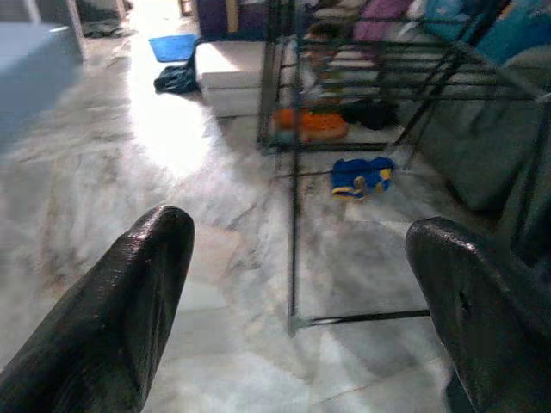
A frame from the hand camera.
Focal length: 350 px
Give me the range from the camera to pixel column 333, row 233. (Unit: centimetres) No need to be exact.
approximately 111 cm
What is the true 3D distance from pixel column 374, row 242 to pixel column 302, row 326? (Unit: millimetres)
approximately 380 mm
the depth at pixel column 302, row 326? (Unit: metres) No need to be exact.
approximately 0.85 m
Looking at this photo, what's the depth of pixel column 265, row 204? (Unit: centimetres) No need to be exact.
approximately 119 cm
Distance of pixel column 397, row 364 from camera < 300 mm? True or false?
false
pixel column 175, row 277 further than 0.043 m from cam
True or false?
true
